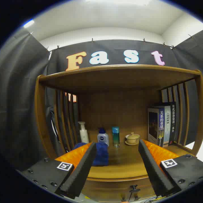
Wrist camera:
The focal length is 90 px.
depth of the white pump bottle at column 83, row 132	19.4 in
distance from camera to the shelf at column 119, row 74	10.0 in
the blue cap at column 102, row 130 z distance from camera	19.5 in
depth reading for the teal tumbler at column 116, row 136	18.9 in
